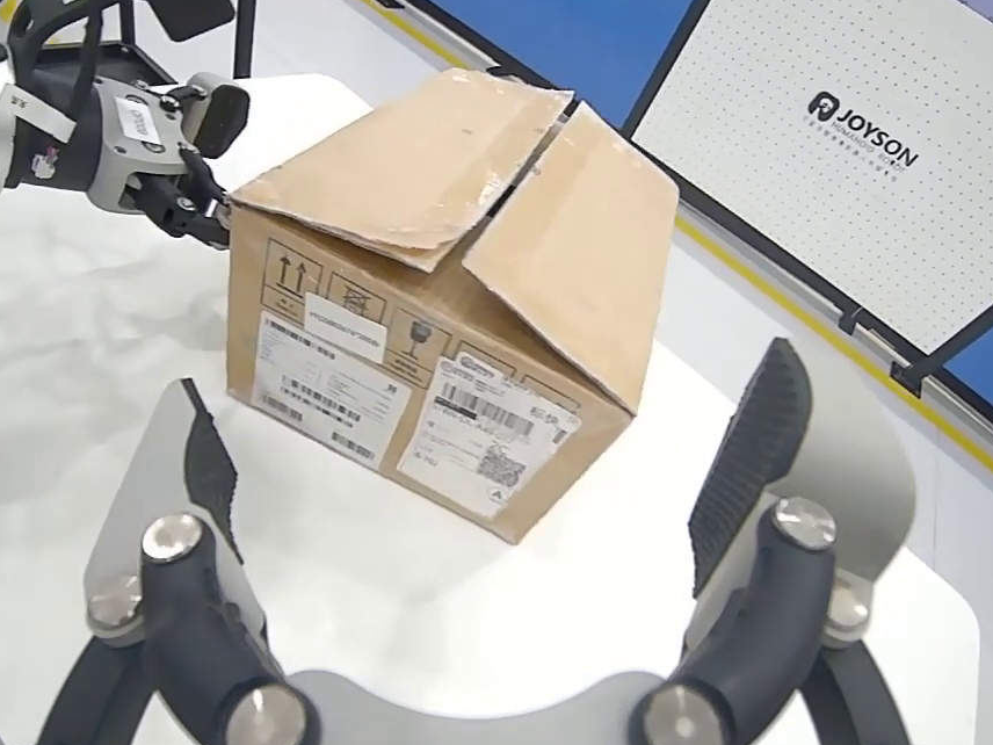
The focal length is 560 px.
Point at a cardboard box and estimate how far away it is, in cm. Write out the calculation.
Location: (448, 282)
Endpoints: (263, 175), (644, 373)
Size in the image = √((644 - 263)² + (373 - 175)²) = 429 px
Real size ≈ 23.1 cm
Depth = focal length × real size / size in the image = 560 × 23.1 / 429 = 30.2 cm
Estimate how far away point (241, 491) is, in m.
0.348
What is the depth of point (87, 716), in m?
0.072
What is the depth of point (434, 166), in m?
0.344
